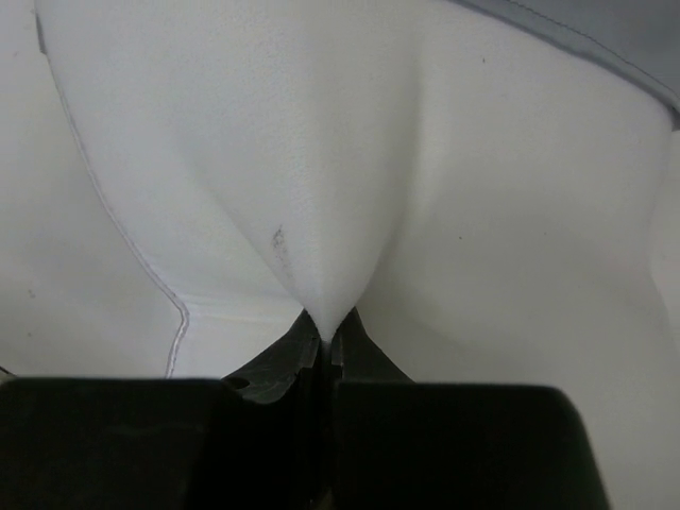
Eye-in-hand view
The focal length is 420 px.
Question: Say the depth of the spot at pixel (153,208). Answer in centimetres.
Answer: The depth is 17.0 cm.

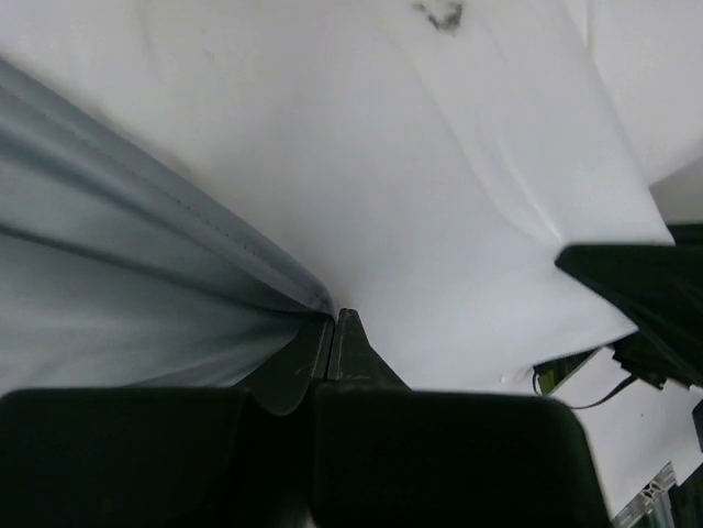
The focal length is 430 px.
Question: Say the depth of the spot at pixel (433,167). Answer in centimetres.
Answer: The depth is 17.0 cm.

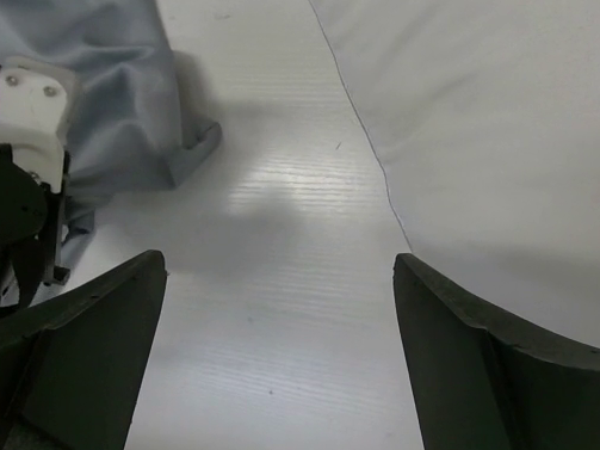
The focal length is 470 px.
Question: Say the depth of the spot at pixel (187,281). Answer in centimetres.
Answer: The depth is 40.7 cm.

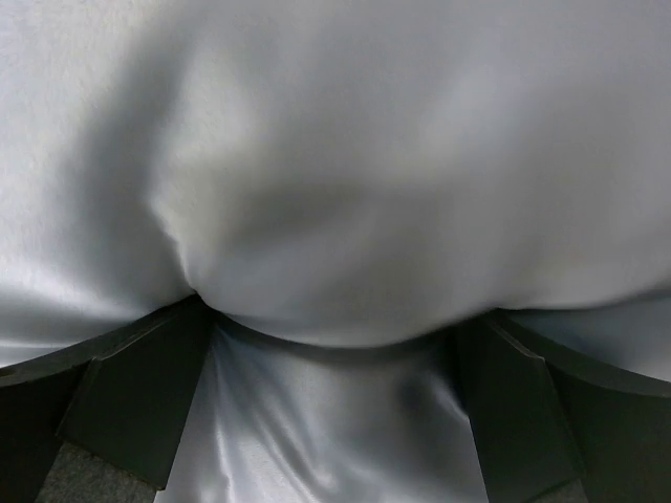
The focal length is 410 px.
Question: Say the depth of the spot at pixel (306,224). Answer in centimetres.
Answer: The depth is 10.5 cm.

